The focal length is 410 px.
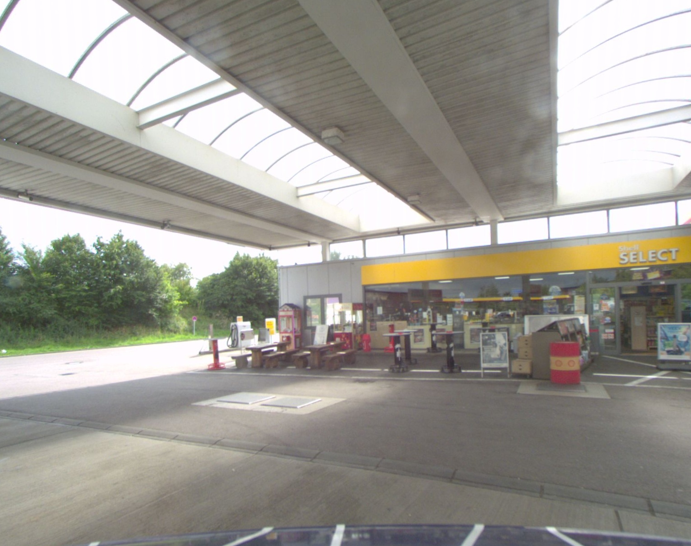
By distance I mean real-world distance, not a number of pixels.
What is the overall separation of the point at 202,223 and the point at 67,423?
833 cm

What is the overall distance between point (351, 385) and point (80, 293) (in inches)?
1003

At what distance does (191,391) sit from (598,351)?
479 inches

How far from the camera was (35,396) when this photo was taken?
10617 mm

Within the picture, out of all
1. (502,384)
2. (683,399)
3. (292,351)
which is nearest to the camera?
(683,399)

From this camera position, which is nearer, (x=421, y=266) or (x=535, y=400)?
(x=535, y=400)

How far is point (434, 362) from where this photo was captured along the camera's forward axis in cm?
1376

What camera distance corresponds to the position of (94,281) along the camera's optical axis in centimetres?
2941

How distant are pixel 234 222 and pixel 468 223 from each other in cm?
842

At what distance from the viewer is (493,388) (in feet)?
30.1

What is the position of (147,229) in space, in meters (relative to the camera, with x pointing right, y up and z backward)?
(-6.80, 1.45, -14.21)

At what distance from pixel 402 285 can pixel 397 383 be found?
6.63 metres

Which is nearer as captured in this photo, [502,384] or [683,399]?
[683,399]

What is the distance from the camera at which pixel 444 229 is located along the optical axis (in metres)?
16.5

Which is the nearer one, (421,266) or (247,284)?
(421,266)

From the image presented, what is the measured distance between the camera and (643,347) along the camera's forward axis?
47.7 ft

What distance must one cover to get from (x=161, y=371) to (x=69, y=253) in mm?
20055

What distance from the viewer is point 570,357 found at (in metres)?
8.47

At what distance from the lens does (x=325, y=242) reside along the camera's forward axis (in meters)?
18.1

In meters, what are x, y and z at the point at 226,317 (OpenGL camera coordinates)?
(-11.92, -4.50, -40.48)

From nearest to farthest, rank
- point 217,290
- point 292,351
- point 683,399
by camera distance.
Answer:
point 683,399, point 292,351, point 217,290

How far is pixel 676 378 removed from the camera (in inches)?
379

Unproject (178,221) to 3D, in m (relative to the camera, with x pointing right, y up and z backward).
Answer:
(-5.63, 1.67, -13.97)
